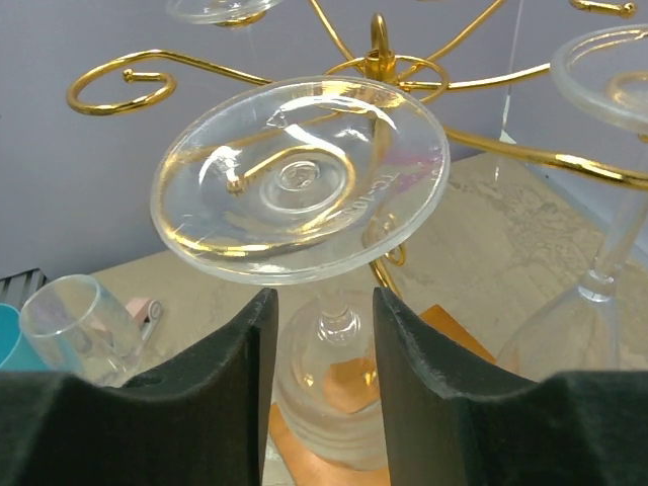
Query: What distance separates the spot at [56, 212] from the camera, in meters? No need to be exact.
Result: Approximately 0.58 m.
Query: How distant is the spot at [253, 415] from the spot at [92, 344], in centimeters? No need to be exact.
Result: Approximately 28 cm.
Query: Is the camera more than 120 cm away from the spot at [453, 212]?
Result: No.
